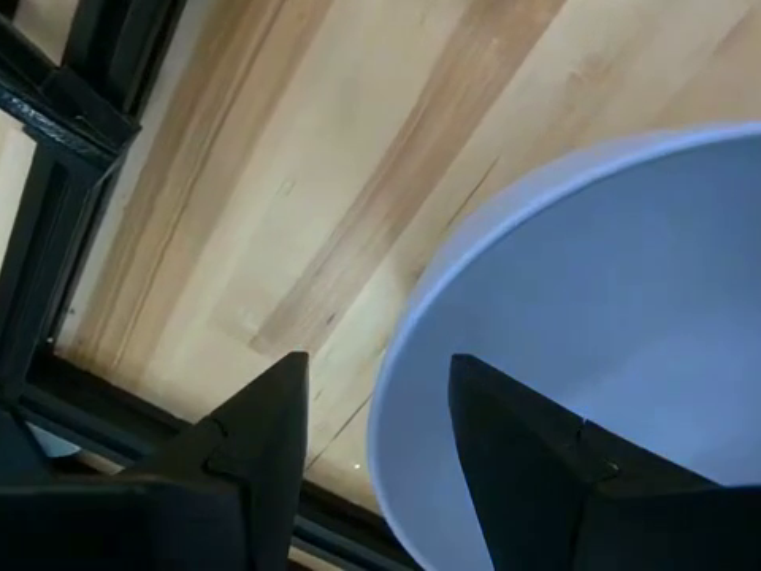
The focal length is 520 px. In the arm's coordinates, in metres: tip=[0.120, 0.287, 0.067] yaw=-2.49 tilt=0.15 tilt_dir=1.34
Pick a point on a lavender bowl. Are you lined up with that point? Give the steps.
Lavender bowl: pixel (655, 349)
Spot straight below the gripper: (397, 243)
Offset right in the image ≈ 0.094 m
Offset up in the image ≈ -0.034 m
Image right, in the arm's axes = (cos(yaw), sin(yaw)) = (cos(-2.49), sin(-2.49)) = (-0.795, -0.606)
Image up, in the arm's axes = (-sin(yaw), cos(yaw)) = (0.606, -0.795)
Move = offset right · image right + offset up · image up = 0.094 · (-0.795, -0.606) + (-0.034) · (0.606, -0.795) = (-0.095, -0.030) m
Goal = tip + move = (0.120, 0.287) + (-0.095, -0.030) = (0.025, 0.257) m
Length of the move = √((-0.095)² + (-0.030)²) = 0.100 m
Lined up (within 0.02 m)? 0.100 ≥ 0.02, so no
